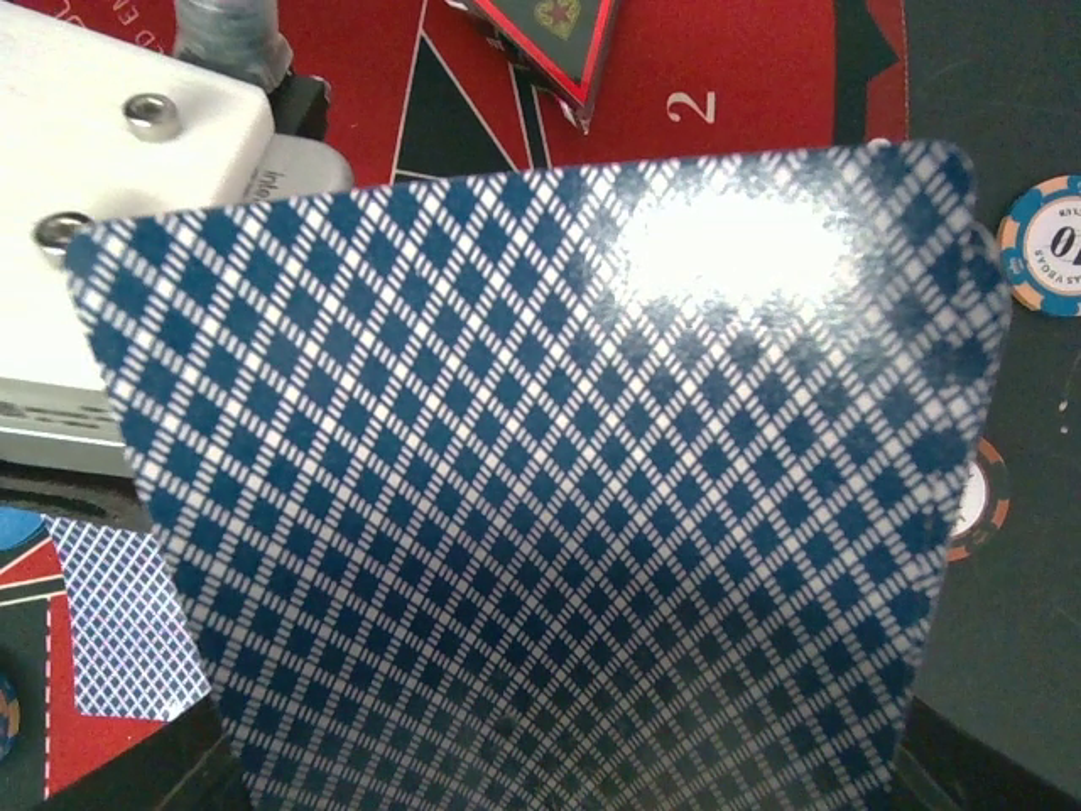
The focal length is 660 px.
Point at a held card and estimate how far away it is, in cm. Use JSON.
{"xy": [541, 475], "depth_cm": 5.6}
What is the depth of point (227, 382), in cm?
5.3
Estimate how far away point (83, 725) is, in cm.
19.4
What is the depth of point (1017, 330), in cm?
19.0
